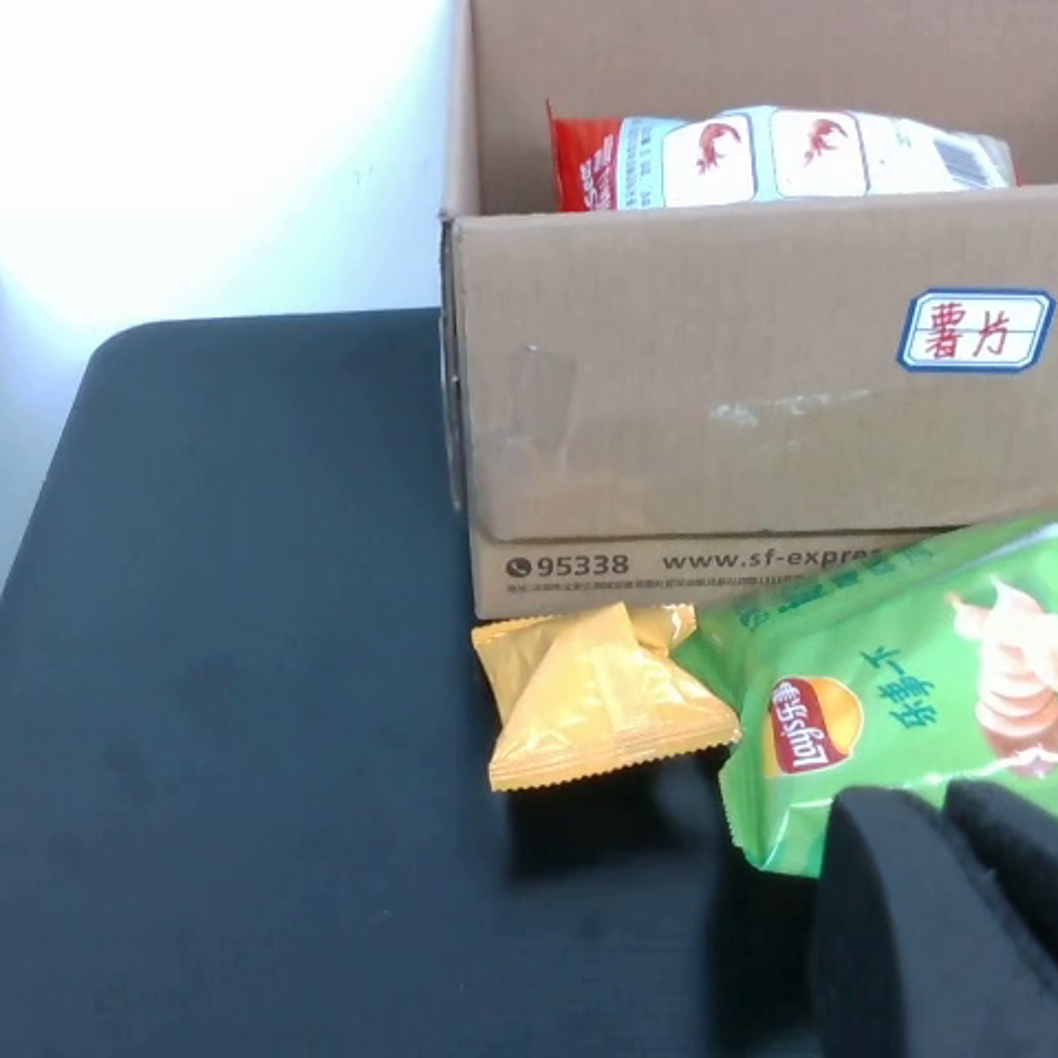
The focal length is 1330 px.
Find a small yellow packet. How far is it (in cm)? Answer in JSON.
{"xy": [598, 699], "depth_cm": 38.6}
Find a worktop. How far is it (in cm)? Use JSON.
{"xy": [232, 728], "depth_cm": 41.7}
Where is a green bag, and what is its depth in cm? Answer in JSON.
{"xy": [937, 706], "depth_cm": 33.4}
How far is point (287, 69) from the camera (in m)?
0.555
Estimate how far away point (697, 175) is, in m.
0.435
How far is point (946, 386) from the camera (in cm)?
36.6
